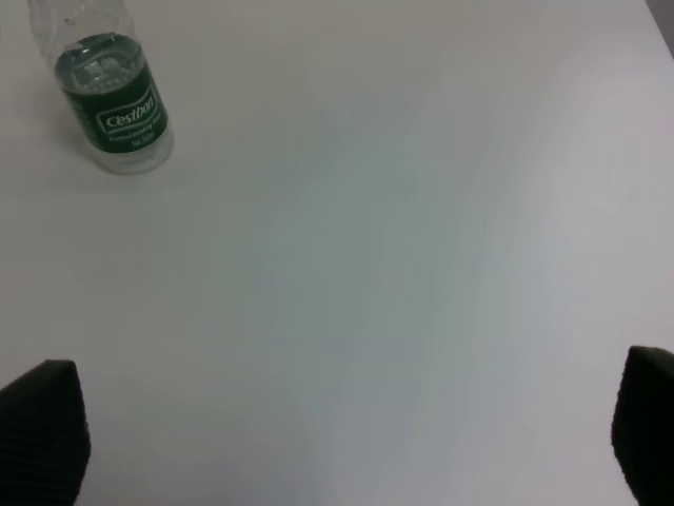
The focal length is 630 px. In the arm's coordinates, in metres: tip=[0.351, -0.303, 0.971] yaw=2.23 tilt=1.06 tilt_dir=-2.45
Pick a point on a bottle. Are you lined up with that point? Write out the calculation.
Bottle: pixel (85, 37)
Spot straight below the gripper: below the image
Error right in the image ≈ -0.146 m
Error up in the image ≈ 0.266 m
Image right, in the arm's axes = (cos(yaw), sin(yaw)) = (cos(2.23), sin(2.23)) = (-0.612, 0.790)
Image up, in the arm's axes = (-sin(yaw), cos(yaw)) = (-0.790, -0.612)
Move = error right × image right + error up × image up = -0.146 × (-0.612, 0.790) + 0.266 × (-0.790, -0.612) = (-0.121, -0.278) m
New position = tip + move = (0.351, -0.303) + (-0.121, -0.278) = (0.230, -0.581) m
Distance to move = √((-0.121)² + (-0.278)²) = 0.303 m
Lined up (within 0.02 m)? 0.303 ≥ 0.02, so no
